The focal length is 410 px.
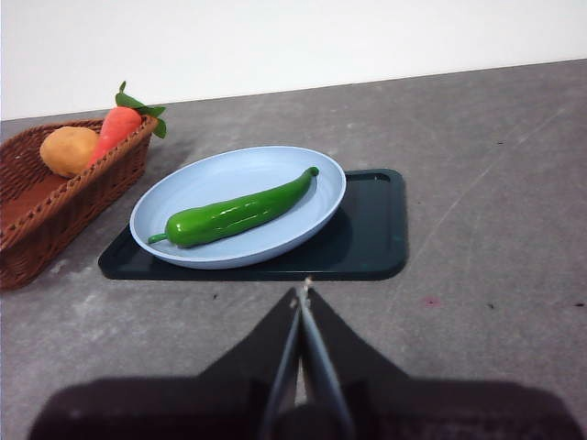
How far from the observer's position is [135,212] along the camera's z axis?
1.248 feet

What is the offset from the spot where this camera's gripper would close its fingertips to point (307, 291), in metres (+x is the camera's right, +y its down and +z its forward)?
(0.001, -0.007, 0.005)

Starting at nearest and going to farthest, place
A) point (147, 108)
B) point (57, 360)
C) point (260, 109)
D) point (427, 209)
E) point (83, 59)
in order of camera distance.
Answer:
point (57, 360), point (427, 209), point (147, 108), point (260, 109), point (83, 59)

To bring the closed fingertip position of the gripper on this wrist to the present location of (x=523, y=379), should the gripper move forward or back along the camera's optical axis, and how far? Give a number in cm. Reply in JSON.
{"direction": "forward", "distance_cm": 10.1}

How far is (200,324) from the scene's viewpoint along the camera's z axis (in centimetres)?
29.5

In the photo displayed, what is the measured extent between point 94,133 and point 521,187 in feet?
1.530

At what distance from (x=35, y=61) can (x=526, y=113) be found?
827 millimetres

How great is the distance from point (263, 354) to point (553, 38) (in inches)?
28.42

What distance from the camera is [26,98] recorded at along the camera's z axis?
0.816 meters

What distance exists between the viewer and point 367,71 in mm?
690

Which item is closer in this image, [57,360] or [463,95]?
[57,360]

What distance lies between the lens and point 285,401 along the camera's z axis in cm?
9.6

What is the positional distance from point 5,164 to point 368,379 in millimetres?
561

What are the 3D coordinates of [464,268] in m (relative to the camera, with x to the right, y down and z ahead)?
(0.119, 0.036, 0.301)

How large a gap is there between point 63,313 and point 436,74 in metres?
0.619

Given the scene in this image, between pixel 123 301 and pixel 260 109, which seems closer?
pixel 123 301

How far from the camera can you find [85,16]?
2.323 feet

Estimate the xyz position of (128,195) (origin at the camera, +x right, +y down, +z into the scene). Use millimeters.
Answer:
(-200, -27, 483)

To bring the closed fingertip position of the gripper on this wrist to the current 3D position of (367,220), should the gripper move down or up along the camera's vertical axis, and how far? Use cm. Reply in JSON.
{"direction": "up", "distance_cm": 2.8}

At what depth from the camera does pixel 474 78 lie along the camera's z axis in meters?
0.631

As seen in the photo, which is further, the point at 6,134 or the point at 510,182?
the point at 6,134

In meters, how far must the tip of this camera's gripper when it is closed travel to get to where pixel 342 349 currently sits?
0.034

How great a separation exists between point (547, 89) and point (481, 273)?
0.387m

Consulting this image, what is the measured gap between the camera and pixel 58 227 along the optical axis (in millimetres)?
376

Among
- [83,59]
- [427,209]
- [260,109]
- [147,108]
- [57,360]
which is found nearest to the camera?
[57,360]

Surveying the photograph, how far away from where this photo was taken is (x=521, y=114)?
0.500 meters

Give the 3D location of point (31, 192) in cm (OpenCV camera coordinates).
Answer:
(-32.7, -3.1, 50.5)
